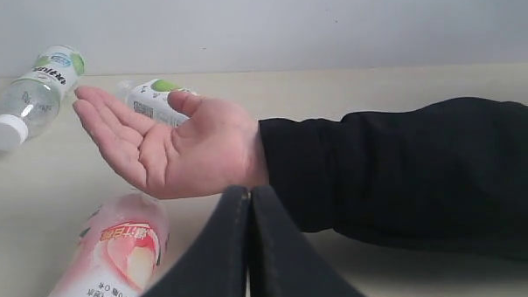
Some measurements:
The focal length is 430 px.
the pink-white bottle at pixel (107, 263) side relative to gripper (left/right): Left.
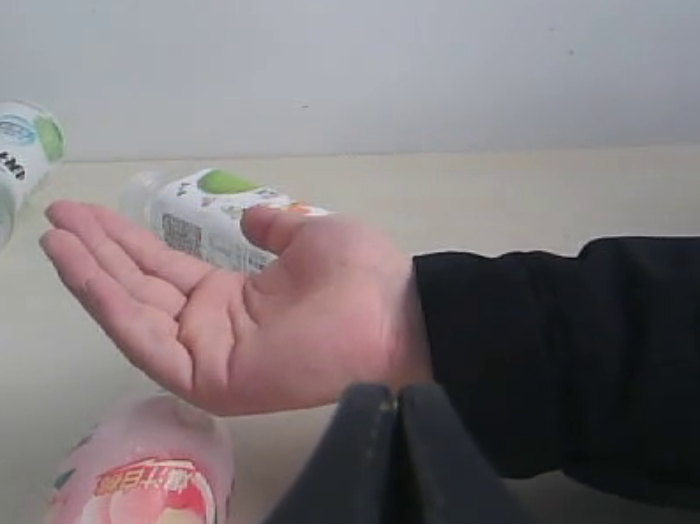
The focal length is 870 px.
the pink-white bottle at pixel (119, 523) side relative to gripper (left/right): Left.
